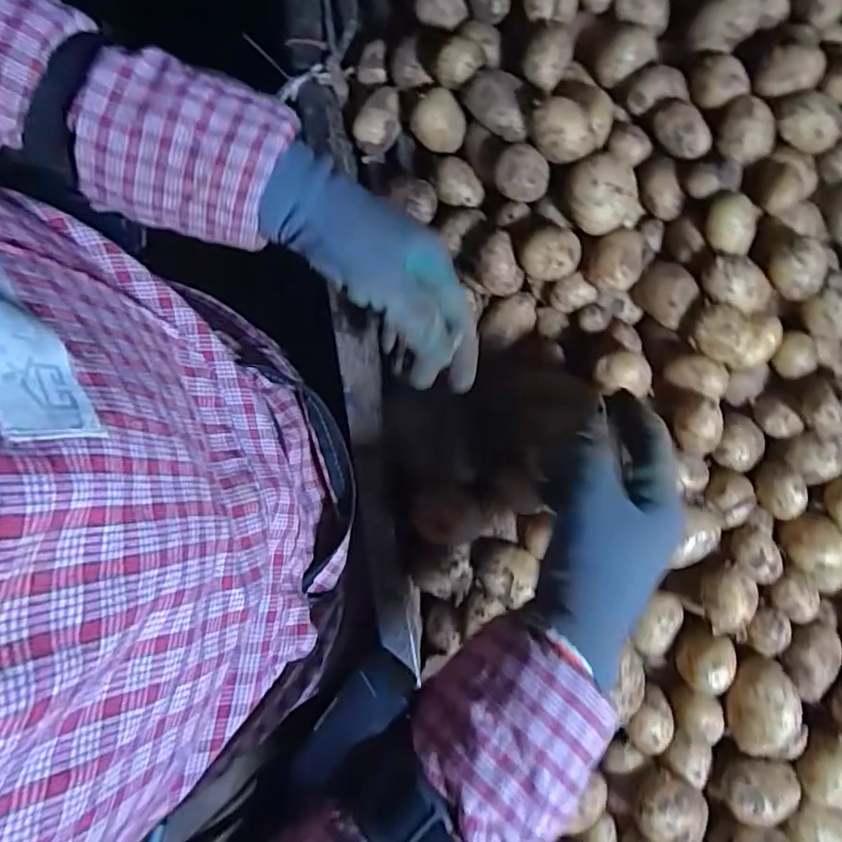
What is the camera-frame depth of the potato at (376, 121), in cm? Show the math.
Opposite edges: (378, 87), (377, 157)
Actual size across the line of sight ≈ 6.5 cm
Size in the image = √((378 − 377)² + (157 − 87)²) = 70 px
Focal length ≈ 570 px
Distance = focal length × actual size ÷ size in the image = 570 × 6.5 ÷ 70 = 52.9 cm
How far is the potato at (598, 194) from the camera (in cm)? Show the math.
Opposite edges: (603, 152), (603, 236)
Actual size across the line of sight ≈ 6.8 cm
Size in the image = 236 − 152 = 84 px
Distance = focal length × actual size ÷ size in the image = 570 × 6.8 ÷ 84 = 46.1 cm
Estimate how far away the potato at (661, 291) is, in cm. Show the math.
Opposite edges: (682, 267), (650, 318)
Actual size across the line of sight ≈ 4.9 cm
Size in the image = √((682 − 650)² + (318 − 267)²) = 60 px
Distance = focal length × actual size ÷ size in the image = 570 × 4.9 ÷ 60 = 46.5 cm
